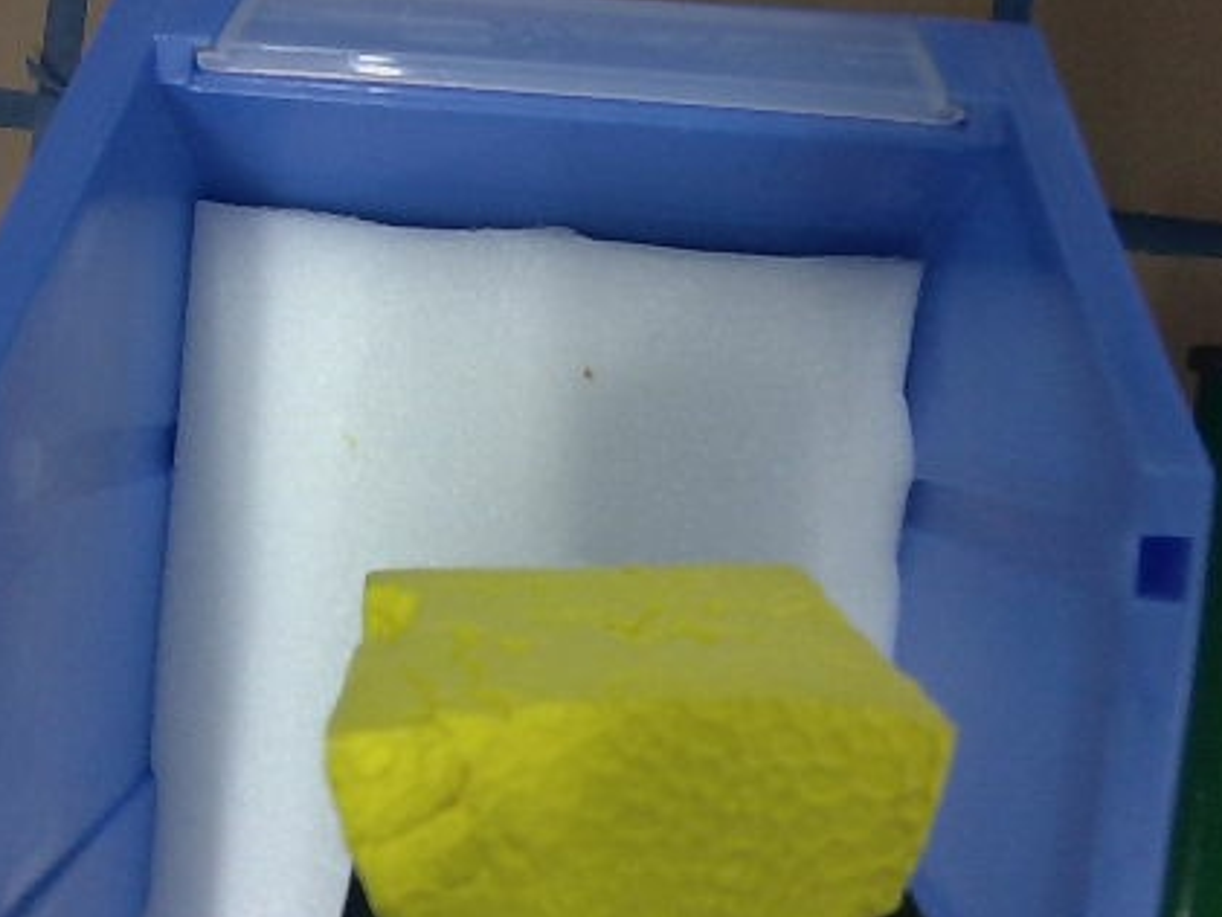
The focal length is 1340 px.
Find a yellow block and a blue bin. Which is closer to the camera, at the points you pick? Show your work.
Yellow block: pixel (637, 790), depth ≈ 12.8 cm
Blue bin: pixel (727, 129), depth ≈ 27.6 cm
Compare the depths: 12.8 < 27.6
Closer: yellow block
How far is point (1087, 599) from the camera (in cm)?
22.2
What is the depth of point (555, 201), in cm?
30.4
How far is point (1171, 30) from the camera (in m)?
0.339
